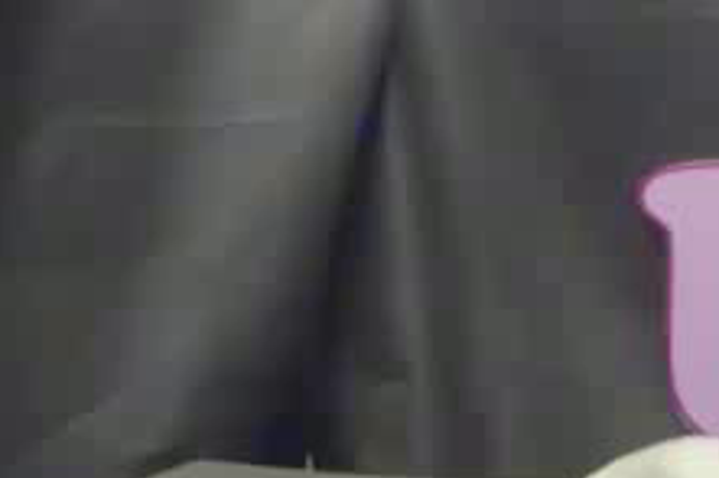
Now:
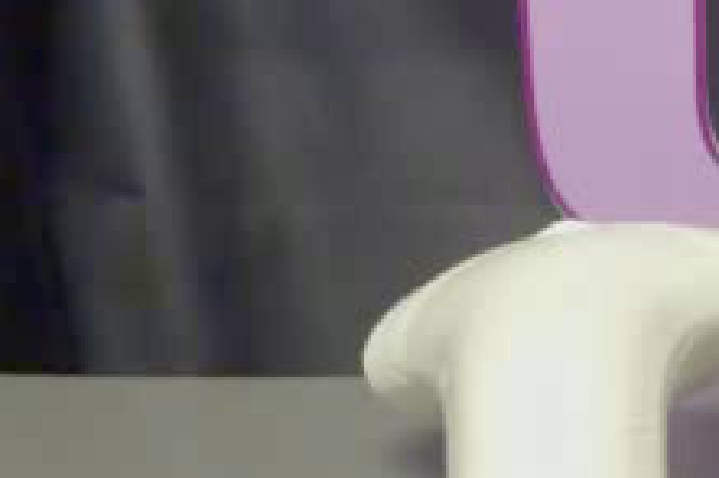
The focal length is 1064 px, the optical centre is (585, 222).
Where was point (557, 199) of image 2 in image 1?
[680, 409]
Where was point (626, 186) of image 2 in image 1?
out of view
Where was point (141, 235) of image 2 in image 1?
[403, 409]
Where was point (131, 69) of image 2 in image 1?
[405, 297]
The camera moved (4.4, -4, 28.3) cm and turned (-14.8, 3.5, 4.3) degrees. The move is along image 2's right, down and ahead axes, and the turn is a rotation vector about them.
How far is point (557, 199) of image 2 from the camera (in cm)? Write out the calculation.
Match in image 1: (680, 409)
Lens distortion: too large to triangulate
Depth ≈ 62.3 cm
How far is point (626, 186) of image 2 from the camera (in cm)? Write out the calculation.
Match in image 1: out of view, so can't triangulate
Depth ≈ 61.3 cm
